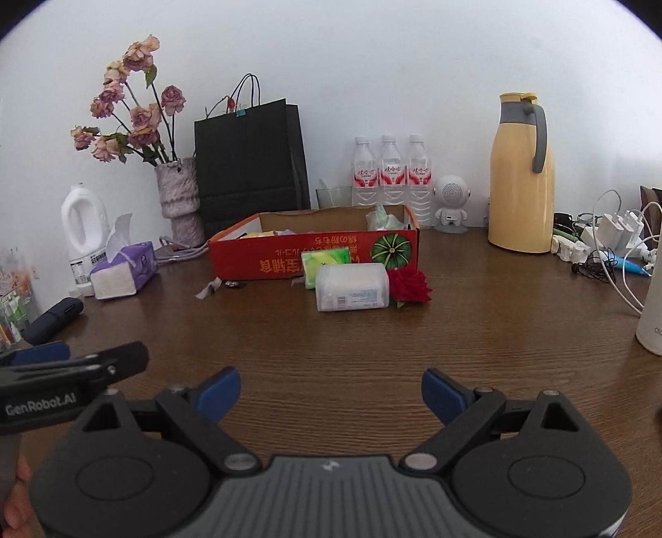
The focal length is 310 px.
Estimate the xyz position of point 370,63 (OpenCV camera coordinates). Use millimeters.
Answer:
(91, -564, 576)

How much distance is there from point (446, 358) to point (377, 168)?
524 millimetres

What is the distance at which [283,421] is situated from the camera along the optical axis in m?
0.22

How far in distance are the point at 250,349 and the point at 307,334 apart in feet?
0.20

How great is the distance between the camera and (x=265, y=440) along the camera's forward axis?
200 millimetres

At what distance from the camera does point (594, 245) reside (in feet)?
1.50

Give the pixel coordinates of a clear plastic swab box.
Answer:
[351, 288]

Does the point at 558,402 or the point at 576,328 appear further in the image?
the point at 576,328

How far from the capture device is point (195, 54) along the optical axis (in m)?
0.60

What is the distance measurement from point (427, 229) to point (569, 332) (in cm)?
47.0

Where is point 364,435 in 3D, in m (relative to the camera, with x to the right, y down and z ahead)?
(0.022, 0.095, 0.198)

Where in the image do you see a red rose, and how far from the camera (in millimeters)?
(409, 286), 350 millimeters

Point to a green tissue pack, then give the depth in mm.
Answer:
[327,265], 387 mm

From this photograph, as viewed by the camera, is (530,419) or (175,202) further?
(175,202)

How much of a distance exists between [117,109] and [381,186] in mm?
888

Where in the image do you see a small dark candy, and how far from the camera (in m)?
(233, 284), 0.460 m

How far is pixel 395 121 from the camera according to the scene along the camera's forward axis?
24.97 inches

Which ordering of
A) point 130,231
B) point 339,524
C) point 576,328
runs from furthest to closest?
point 130,231, point 576,328, point 339,524

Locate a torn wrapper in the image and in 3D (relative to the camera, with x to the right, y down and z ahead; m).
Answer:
(209,289), at (-0.190, -0.015, 0.451)

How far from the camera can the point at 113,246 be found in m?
0.46

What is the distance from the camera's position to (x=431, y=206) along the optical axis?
26.52 inches

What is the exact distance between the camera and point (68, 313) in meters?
0.40
